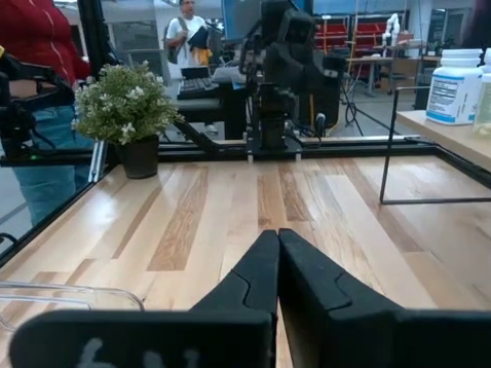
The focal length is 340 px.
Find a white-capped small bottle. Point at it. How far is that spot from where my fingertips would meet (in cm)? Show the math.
Where the fingertips would meet: pixel (276, 243), depth ≈ 10.9 cm
White-capped small bottle: pixel (457, 76), depth ≈ 37.4 cm
Forward = object depth − fingertip depth = 37.4 − 10.9 = 26.5 cm
Right of the fingertips ≈ 23.0 cm
Down from the fingertips ≈ -14.3 cm
Straight-line distance = √(forward² + right² + down²) = √(26.5² + 23.0² + (-14.3)²) = 37.9 cm
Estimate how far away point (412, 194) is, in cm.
56.2
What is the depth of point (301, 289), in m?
0.073
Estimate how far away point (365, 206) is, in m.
0.528
